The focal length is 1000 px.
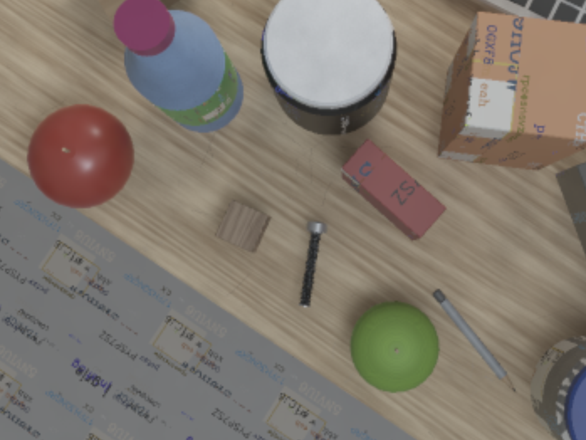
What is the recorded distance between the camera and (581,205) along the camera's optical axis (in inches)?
27.26

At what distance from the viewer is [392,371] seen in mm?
687

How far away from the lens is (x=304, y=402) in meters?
1.618

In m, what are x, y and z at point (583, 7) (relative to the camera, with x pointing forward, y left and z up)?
(0.729, -0.216, 0.157)

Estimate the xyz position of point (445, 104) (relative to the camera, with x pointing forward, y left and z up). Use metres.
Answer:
(0.720, -0.111, 0.083)

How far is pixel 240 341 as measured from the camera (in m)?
1.627

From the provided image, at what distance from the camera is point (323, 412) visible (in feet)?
5.301

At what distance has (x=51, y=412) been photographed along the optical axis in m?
1.640

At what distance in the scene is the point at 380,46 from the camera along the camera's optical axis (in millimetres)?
619

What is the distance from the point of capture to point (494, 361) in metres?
0.730

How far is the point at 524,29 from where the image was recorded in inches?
22.05
